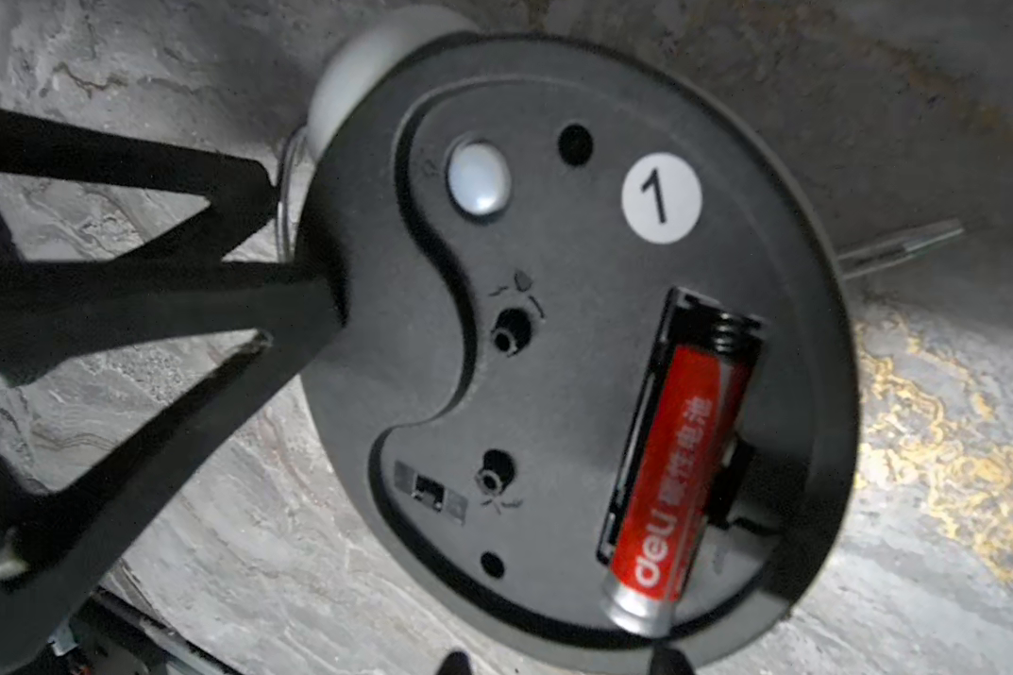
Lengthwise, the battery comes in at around 5.6 centimetres.
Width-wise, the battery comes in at 1.4 centimetres.
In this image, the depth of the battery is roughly 10.1 centimetres.
